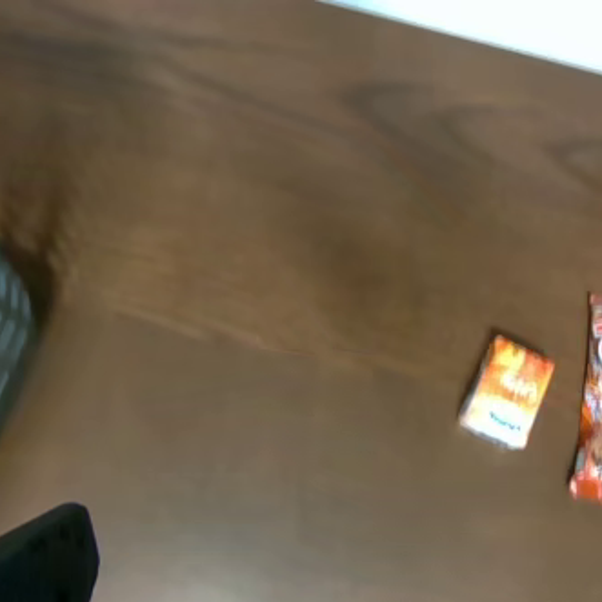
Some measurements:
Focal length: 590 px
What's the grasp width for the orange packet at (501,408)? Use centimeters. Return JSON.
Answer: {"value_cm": 5.4}
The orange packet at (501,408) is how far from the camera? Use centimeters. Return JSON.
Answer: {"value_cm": 46.4}
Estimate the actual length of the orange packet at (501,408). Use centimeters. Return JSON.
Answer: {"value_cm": 7.8}
